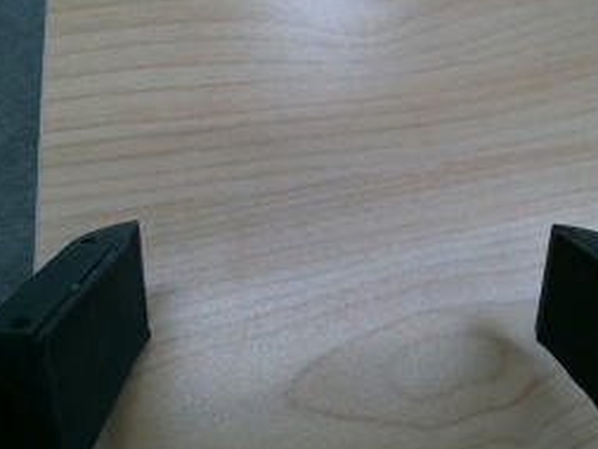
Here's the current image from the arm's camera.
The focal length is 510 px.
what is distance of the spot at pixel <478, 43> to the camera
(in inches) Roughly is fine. It's roughly 6 in from the lens.
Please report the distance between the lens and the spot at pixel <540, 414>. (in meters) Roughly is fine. Roughly 0.10 m.
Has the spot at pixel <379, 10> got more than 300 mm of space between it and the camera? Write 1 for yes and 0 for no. 0
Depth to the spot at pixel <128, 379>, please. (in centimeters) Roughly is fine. Around 10 cm.
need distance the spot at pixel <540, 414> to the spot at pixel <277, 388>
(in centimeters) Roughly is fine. approx 5 cm
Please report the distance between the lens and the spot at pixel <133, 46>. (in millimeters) The depth is 139 mm.
